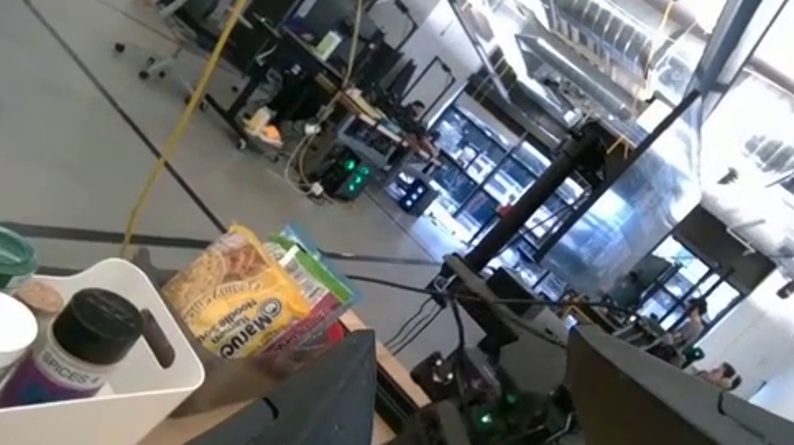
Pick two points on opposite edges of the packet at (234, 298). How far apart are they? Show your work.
Actual span ≈ 10.6 cm
Edges: (199, 256), (270, 341)
Apparent span = √((270 − 199)² + (341 − 256)²) = 111 px
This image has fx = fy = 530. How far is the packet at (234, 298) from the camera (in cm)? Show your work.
Depth = focal length × actual span / apparent span = 530 × 10.6 / 111 = 50.6 cm
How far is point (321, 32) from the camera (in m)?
4.645
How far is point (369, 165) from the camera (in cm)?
511.6
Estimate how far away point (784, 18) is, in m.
3.348
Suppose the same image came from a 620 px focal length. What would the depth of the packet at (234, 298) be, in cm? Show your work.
Depth = focal length × actual span / apparent span = 620 × 10.6 / 111 = 59.2 cm
